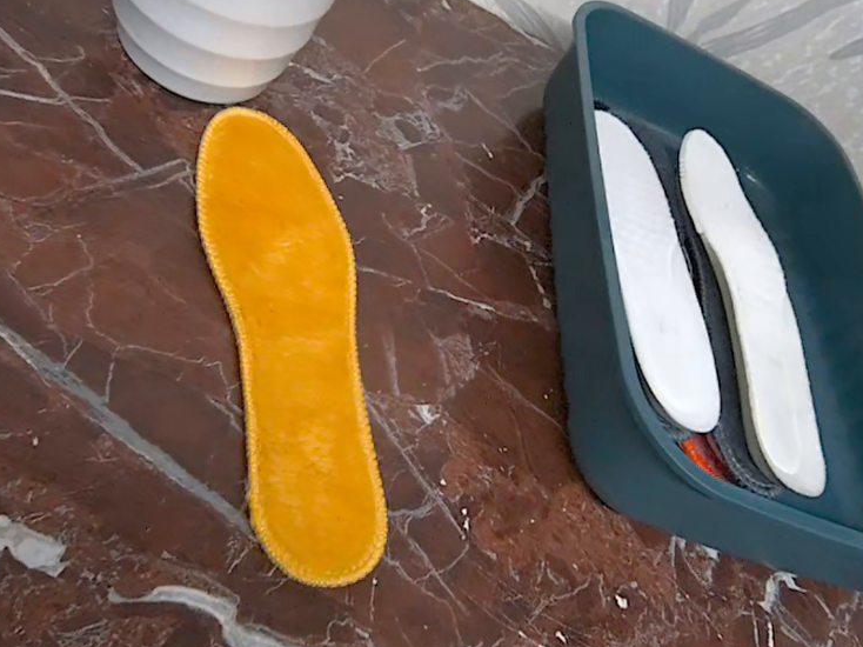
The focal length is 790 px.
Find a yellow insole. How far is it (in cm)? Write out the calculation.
Pixel: (273, 229)
Edge pixels: (252, 110), (337, 585)
Size in pixels = √((337 − 252)² + (585 − 110)²) = 483 px
True size ≈ 23.6 cm
Depth = focal length × true size ÷ size in pixels = 790 × 23.6 ÷ 483 = 38.6 cm
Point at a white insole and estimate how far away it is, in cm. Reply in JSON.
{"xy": [649, 254], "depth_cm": 45.1}
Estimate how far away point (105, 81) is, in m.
0.408
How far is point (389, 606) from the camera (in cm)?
32.1
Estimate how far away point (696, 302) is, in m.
0.439
